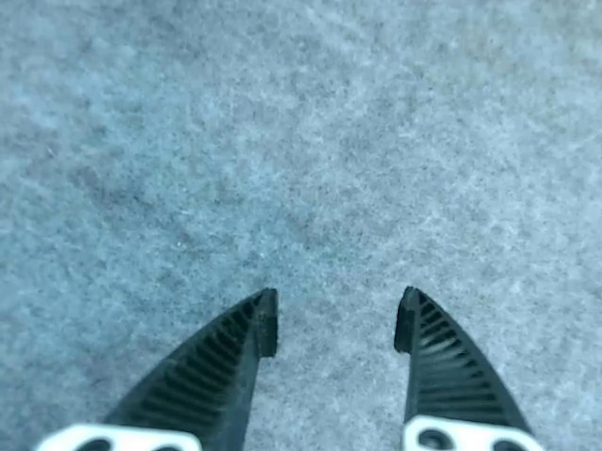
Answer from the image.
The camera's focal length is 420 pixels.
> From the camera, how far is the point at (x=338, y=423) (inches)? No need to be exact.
Approximately 5 inches.
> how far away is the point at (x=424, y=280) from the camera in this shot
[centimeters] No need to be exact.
Approximately 14 centimeters.
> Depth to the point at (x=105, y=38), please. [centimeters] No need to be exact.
Approximately 14 centimeters.
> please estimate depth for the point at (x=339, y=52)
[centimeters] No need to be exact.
Approximately 15 centimeters.
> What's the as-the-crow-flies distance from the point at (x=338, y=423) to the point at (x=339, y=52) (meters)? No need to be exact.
Approximately 0.12 meters.
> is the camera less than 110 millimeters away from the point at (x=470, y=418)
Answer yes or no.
Yes.
